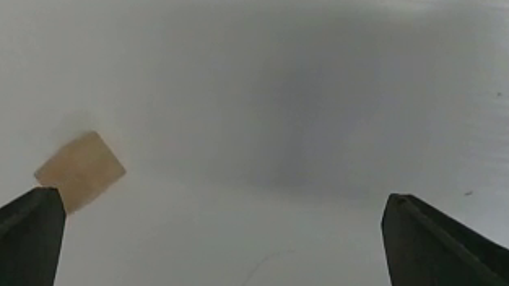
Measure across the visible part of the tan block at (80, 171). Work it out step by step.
Physical size: about 3.1 cm
Edge pixels: (62, 150), (99, 195)
Apparent size = sqrt((99 - 62)^2 + (195 - 150)^2) = 58 px
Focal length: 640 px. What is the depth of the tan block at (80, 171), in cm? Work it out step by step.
Depth = focal length * physical size / apparent size = 640 * 3.1 / 58 = 34.2 cm
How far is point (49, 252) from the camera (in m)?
0.141
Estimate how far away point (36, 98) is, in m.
0.363
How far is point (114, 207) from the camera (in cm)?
36.1
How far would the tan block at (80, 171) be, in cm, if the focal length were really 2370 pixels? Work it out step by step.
Depth = focal length * physical size / apparent size = 2370 * 3.1 / 58 = 126.7 cm
